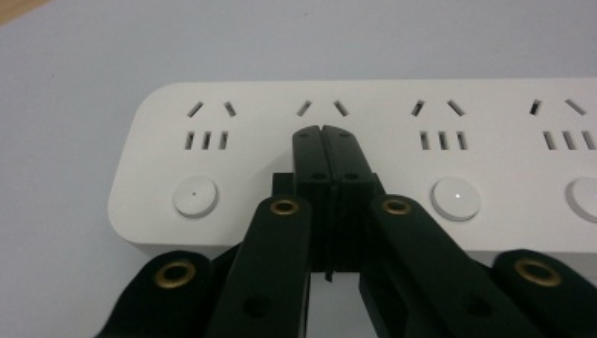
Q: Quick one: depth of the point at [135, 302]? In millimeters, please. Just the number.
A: 55
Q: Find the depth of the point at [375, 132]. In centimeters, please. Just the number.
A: 12.1
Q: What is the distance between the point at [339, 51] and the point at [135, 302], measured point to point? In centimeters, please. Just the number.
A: 16.4
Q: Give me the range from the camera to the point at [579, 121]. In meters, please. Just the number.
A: 0.118
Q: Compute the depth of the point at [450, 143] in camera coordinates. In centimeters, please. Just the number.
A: 11.7
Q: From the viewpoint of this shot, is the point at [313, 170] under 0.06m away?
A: No.
